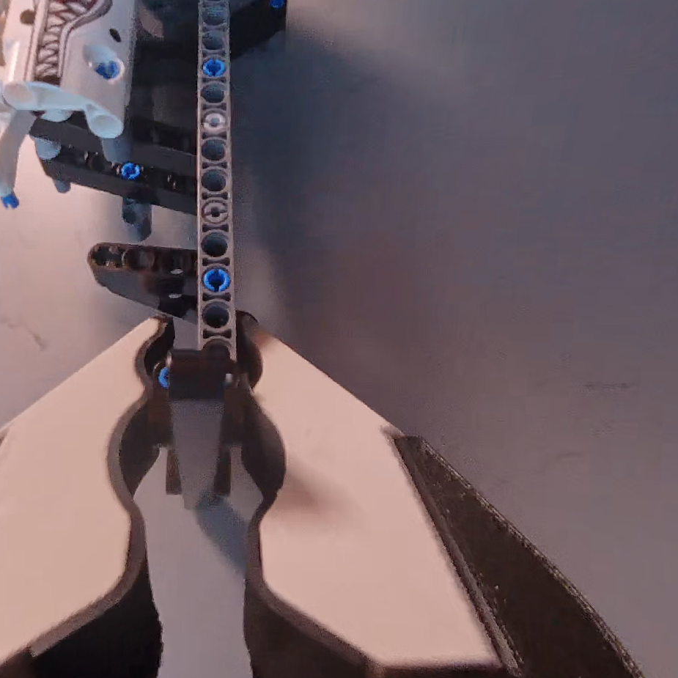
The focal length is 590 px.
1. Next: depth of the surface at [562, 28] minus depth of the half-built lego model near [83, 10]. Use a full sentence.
Taking the half-built lego model near [83, 10] as the reference, the surface at [562, 28] is farther away by 8.0 centimeters.
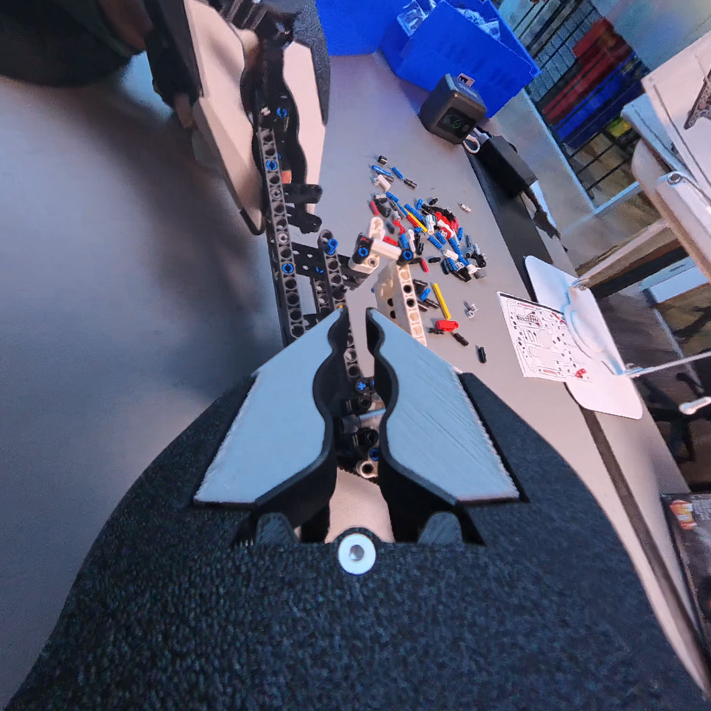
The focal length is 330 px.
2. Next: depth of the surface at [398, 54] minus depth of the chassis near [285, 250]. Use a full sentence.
Taking the chassis near [285, 250] as the reference, the surface at [398, 54] is farther away by 31.0 centimeters.
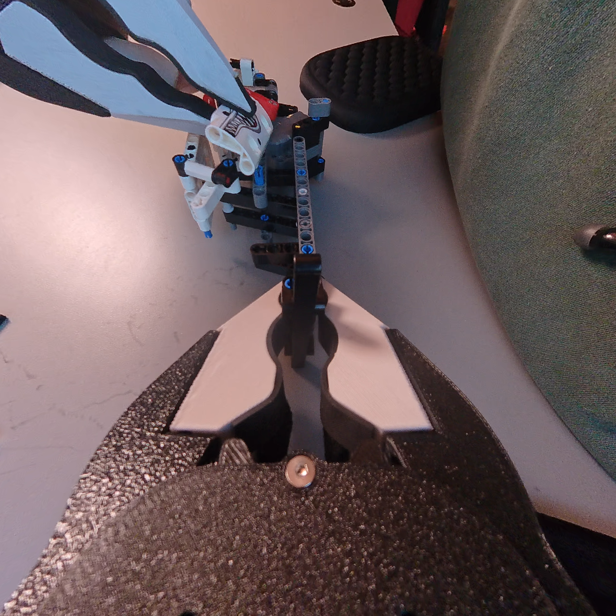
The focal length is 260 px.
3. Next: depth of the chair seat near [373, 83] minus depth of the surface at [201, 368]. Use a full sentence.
Taking the surface at [201, 368] as the reference, the chair seat near [373, 83] is farther away by 19.0 centimeters.
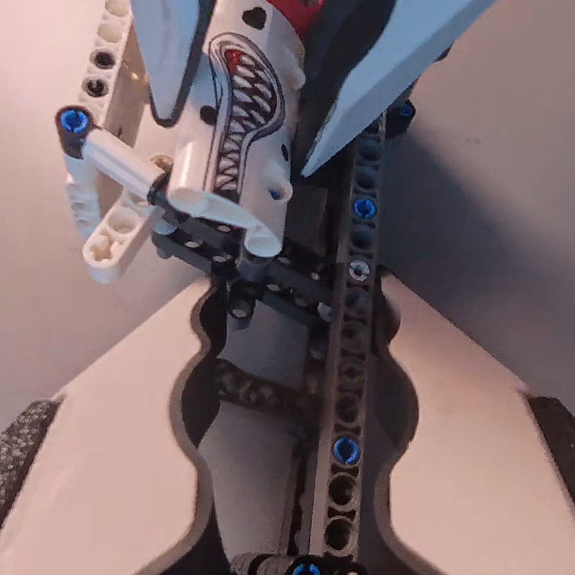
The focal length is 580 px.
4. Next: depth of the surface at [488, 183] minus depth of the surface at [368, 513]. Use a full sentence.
Taking the surface at [368, 513] as the reference, the surface at [488, 183] is farther away by 3.9 centimeters.
